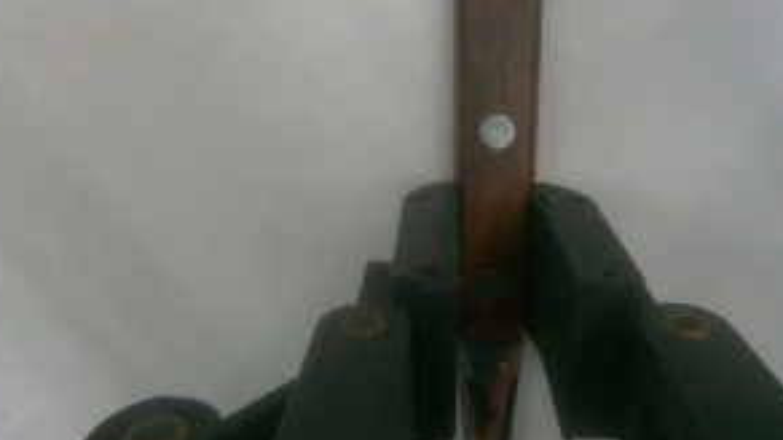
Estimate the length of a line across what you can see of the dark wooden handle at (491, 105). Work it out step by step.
Physical size ≈ 1.2 cm
Edge pixels: (456, 105), (536, 106)
Apparent size = √((536 − 456)² + (106 − 105)²) = 80 px
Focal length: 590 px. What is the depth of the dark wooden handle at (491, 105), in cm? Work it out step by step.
Depth = focal length × physical size ÷ apparent size = 590 × 1.2 ÷ 80 = 8.8 cm
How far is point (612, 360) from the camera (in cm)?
6.9
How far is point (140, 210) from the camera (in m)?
0.111
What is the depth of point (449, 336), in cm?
6.9
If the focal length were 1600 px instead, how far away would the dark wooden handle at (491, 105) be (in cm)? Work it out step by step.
Depth = focal length × physical size ÷ apparent size = 1600 × 1.2 ÷ 80 = 24.0 cm
